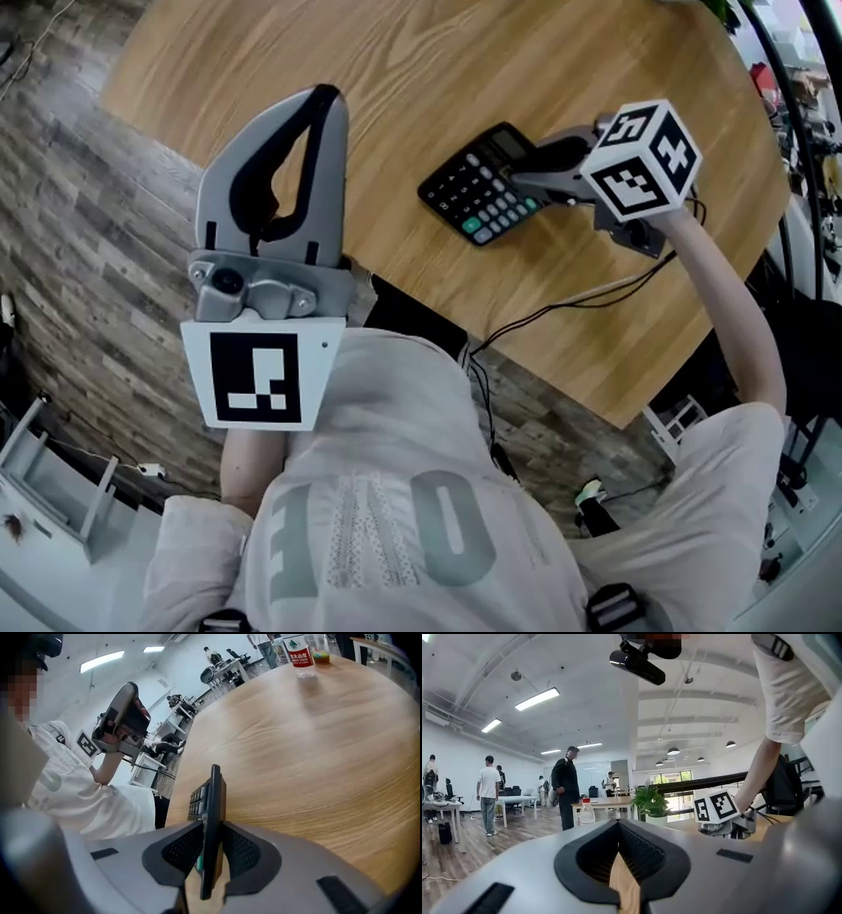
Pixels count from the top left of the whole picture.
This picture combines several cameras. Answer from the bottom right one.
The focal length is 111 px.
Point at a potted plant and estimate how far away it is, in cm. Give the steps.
Position in the image: (651, 800)
Endpoints: (641, 814), (662, 796)
Size in the image = sqrt((662 - 641)^2 + (814 - 796)^2) = 28 px
Real size ≈ 14.5 cm
Depth = focal length * real size / size in the image = 111 * 14.5 / 28 = 57.5 cm
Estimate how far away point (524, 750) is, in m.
4.626
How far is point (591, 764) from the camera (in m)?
5.986
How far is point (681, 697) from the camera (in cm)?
295.9
